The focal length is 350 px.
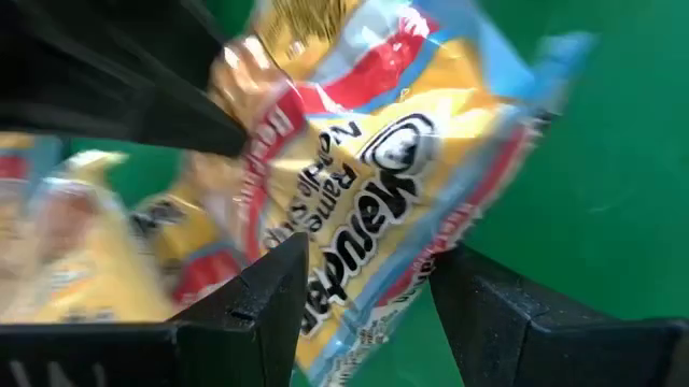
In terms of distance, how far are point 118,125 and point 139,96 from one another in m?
0.016

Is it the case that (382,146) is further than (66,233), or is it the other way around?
(66,233)

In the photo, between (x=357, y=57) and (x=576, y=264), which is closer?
(x=357, y=57)

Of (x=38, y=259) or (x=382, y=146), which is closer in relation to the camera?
(x=382, y=146)

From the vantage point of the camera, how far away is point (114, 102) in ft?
0.395

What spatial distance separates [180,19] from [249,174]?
81mm

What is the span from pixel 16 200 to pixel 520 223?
305 mm

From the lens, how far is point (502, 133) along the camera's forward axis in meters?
0.075

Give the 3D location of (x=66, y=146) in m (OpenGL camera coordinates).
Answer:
(-0.195, 0.033, -0.246)

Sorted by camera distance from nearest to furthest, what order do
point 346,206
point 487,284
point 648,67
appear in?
1. point 487,284
2. point 346,206
3. point 648,67

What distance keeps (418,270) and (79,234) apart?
164mm

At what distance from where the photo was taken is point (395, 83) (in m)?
0.096

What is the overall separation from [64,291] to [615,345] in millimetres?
203

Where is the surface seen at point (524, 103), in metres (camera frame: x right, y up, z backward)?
(0.040, 0.019, -0.076)

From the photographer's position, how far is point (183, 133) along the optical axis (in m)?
0.132

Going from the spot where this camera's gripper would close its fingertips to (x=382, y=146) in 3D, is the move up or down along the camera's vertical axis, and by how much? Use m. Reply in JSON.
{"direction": "up", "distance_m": 0.030}

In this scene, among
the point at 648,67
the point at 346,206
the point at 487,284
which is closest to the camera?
the point at 487,284

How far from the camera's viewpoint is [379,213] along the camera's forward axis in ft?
0.300

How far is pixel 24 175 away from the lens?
0.773 ft

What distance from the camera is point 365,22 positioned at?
10.3 cm

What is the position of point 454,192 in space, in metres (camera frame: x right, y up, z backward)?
(0.026, 0.000, -0.080)

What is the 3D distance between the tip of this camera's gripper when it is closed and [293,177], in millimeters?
35

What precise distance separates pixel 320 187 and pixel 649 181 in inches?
4.68

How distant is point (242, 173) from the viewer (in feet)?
0.446

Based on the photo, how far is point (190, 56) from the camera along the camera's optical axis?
161mm

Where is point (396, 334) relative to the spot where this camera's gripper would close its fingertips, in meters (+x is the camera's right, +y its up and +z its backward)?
(0.014, -0.046, -0.051)

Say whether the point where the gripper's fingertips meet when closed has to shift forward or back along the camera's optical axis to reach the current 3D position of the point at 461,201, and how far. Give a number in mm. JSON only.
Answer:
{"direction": "back", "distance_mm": 28}
